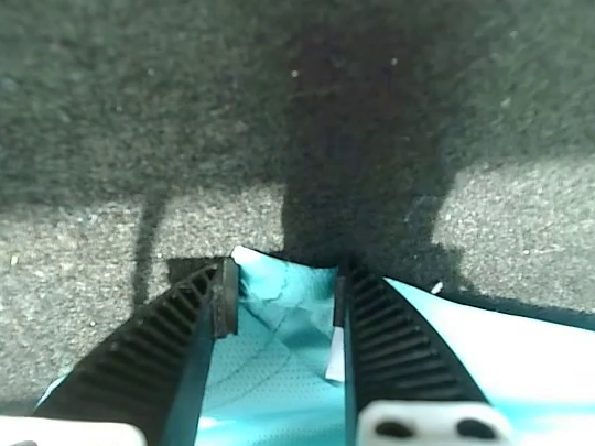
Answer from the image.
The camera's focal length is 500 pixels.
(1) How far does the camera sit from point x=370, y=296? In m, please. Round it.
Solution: 0.12 meters from the camera.
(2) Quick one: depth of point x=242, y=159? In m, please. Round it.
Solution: 0.12 meters or so.
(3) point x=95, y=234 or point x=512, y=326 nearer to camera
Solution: Point x=95, y=234 is in front.
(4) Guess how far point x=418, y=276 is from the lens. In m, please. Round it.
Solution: The camera is 0.15 meters from point x=418, y=276.
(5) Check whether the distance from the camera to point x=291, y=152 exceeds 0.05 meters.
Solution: Yes
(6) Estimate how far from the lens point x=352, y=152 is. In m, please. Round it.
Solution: Point x=352, y=152 sits about 0.12 meters away.
